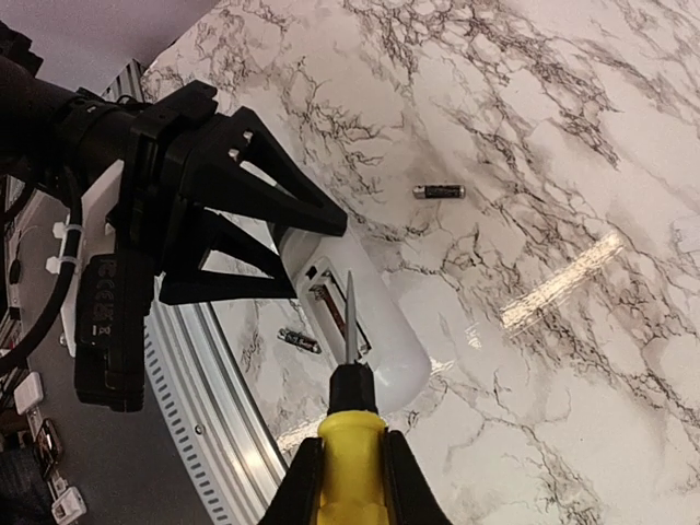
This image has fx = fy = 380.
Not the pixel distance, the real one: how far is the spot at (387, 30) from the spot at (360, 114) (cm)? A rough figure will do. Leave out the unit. 11
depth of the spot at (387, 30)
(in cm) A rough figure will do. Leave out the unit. 35
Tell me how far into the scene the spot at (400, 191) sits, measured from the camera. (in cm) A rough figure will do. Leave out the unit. 31
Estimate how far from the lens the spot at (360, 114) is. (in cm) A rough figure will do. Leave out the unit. 34
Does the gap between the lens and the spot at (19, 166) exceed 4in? Yes.
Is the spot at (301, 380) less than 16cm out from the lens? No.
